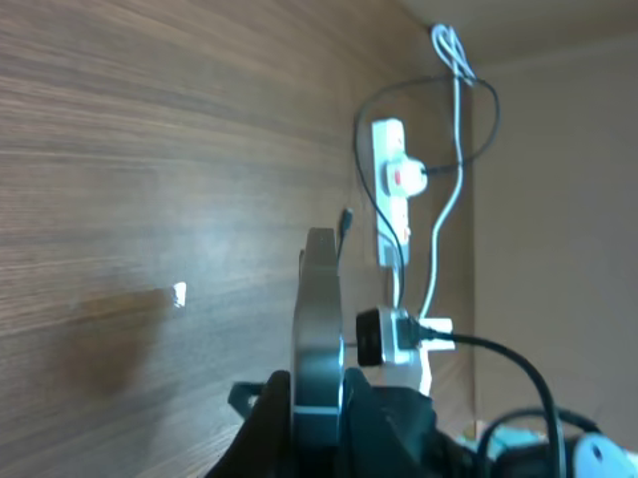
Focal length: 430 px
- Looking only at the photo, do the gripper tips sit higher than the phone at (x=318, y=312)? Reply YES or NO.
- NO
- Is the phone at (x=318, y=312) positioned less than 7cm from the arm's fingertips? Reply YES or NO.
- YES
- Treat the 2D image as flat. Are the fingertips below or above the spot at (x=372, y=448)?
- above
